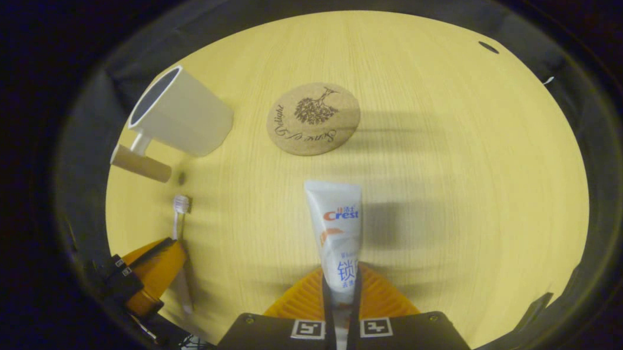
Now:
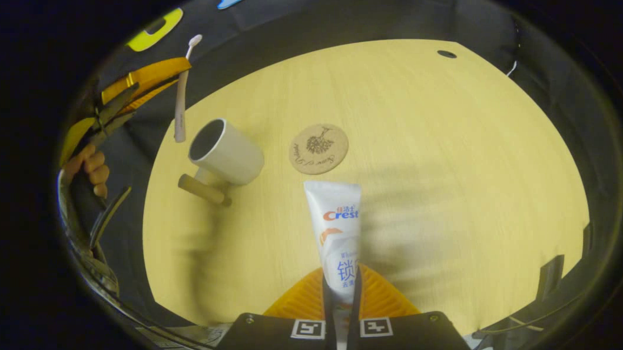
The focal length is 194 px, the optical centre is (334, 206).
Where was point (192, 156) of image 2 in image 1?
[132, 121]
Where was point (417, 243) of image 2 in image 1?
[423, 277]
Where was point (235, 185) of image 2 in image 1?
[189, 155]
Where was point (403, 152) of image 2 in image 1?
[434, 145]
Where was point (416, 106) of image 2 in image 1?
[455, 89]
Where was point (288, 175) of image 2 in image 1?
[261, 150]
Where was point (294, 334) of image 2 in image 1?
on the gripper
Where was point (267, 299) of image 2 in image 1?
[222, 312]
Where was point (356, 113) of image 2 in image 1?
[377, 78]
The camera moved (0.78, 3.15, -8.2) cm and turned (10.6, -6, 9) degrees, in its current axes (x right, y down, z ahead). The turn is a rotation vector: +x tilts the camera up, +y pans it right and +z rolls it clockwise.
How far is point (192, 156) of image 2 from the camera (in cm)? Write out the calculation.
In image 1: (132, 121)
Lens distortion: too large to triangulate
Estimated depth ~ 18.2 cm
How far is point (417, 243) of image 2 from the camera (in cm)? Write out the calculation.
In image 1: (423, 277)
Lens distortion: too large to triangulate
Estimated depth ~ 20.0 cm
